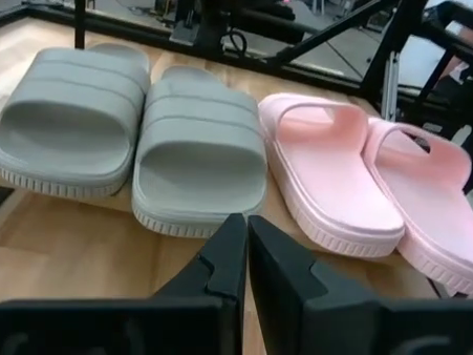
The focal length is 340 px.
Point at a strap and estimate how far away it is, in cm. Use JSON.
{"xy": [447, 161], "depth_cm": 33.9}
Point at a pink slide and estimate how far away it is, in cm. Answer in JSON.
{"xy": [314, 127], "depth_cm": 34.1}
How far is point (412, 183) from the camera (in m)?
0.313
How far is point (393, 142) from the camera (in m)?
0.351
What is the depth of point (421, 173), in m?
0.336
